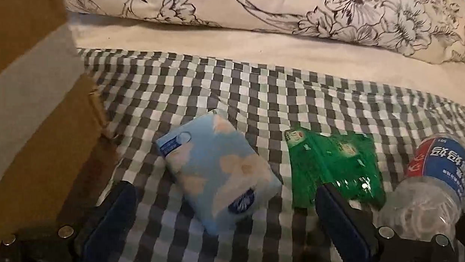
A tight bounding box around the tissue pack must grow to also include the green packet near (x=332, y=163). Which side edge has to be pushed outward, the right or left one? right
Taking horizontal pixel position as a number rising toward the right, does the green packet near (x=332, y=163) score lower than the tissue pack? no
